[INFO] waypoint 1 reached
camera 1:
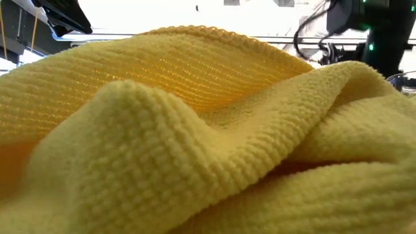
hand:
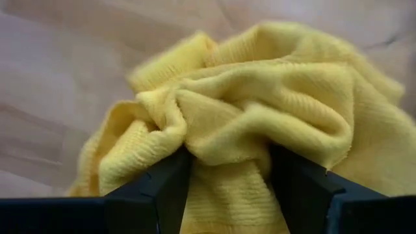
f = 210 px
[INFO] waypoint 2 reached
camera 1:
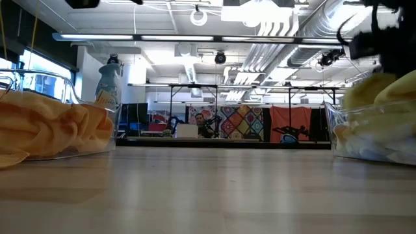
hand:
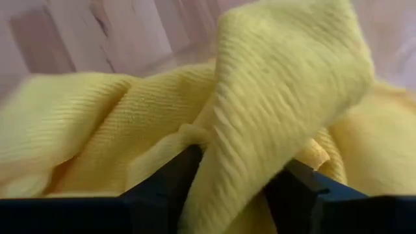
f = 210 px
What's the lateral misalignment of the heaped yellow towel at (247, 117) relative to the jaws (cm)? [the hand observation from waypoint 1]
0.4 right
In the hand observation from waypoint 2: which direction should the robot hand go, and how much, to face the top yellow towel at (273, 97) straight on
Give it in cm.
1.0 right / 3.7 up
